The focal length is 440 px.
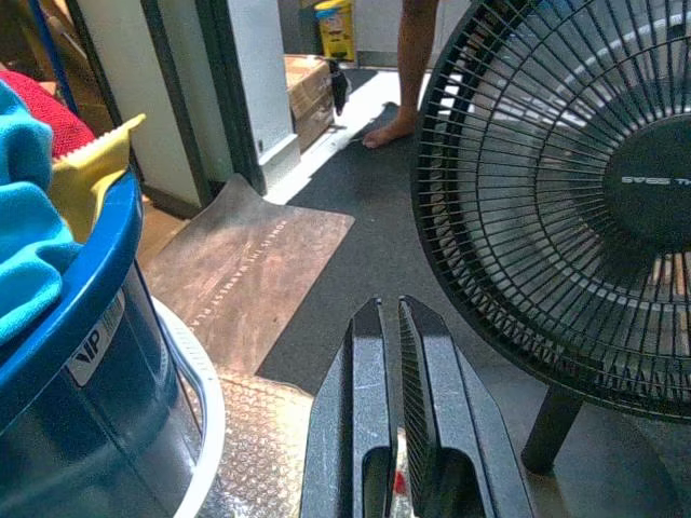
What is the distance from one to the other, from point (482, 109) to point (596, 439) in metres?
0.546

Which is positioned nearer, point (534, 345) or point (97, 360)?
point (97, 360)

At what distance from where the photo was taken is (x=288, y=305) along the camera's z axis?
34.24 inches

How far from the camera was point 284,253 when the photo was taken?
0.981 meters

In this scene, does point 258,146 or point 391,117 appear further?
point 391,117

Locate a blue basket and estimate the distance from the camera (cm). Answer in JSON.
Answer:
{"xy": [81, 308], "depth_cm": 15.0}

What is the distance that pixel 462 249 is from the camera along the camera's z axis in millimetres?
345

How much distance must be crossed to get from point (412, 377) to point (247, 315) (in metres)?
0.809

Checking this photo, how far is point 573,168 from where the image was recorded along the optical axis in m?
0.294

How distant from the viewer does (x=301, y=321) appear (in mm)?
841

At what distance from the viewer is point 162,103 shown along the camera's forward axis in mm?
935

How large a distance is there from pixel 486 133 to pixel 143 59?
0.849 m

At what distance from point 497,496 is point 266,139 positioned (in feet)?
3.774

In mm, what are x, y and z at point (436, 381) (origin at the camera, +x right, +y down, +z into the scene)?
(16, 22, 78)

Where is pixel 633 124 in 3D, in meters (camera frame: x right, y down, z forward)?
(0.178, -0.082, 0.271)

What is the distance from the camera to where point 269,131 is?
1141mm

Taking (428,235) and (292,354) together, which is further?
(292,354)

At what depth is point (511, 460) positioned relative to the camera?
69mm
